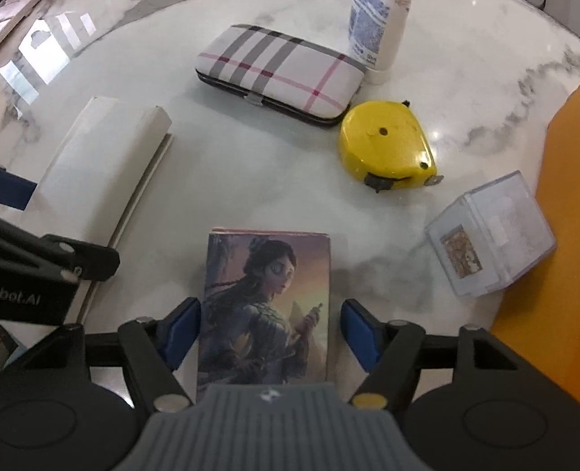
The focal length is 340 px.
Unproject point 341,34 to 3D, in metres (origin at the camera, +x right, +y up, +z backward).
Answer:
(0.042, 0.155, -0.226)

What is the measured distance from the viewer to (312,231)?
17.8cm

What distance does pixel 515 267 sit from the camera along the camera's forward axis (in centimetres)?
12.5

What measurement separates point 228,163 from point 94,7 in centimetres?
27.0

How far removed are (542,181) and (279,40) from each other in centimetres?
20.2

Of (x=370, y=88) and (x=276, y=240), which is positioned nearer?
(x=276, y=240)

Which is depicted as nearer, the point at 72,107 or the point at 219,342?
the point at 219,342

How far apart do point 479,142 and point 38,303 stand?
0.826 ft

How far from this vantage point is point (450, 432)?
0.045m

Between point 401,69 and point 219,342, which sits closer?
point 219,342

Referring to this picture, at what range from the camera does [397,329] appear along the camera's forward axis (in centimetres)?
9.3

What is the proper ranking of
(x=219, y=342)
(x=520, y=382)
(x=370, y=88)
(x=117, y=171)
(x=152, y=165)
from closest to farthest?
(x=520, y=382), (x=219, y=342), (x=117, y=171), (x=152, y=165), (x=370, y=88)

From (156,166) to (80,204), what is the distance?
5.5cm

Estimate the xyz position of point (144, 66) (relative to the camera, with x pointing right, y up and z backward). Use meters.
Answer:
(-0.110, 0.129, -0.217)

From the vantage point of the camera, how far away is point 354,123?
176 millimetres

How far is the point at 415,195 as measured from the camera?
18.4 centimetres

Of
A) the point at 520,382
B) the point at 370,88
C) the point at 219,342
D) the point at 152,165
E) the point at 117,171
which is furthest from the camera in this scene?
the point at 370,88

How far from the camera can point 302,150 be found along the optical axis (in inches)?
7.57

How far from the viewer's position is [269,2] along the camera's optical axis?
0.787 feet

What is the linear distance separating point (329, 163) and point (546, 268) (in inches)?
5.26

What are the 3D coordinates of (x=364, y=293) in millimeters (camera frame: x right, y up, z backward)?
(38, -30, -168)

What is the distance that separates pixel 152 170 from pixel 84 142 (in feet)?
0.149

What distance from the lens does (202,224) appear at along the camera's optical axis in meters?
0.179
